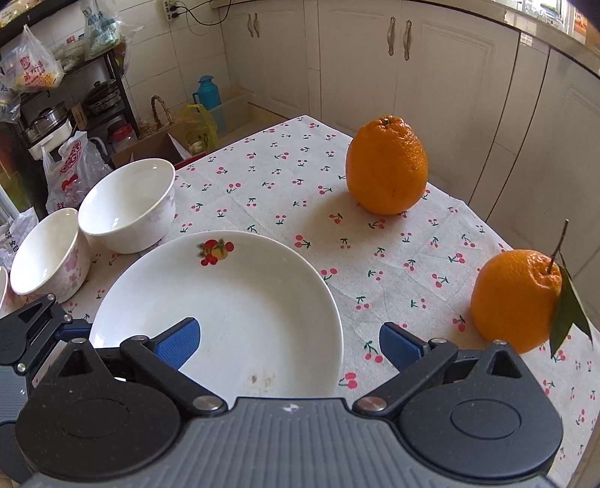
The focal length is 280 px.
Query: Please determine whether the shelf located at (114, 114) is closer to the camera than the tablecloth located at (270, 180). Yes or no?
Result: No
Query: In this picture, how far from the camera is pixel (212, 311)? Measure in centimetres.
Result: 21.4 centimetres
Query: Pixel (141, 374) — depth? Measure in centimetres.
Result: 7.0 centimetres
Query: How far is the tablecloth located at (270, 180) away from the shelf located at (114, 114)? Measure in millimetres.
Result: 1249 millimetres
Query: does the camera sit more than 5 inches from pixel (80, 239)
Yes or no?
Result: Yes
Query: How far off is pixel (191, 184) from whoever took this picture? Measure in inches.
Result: 12.3 inches
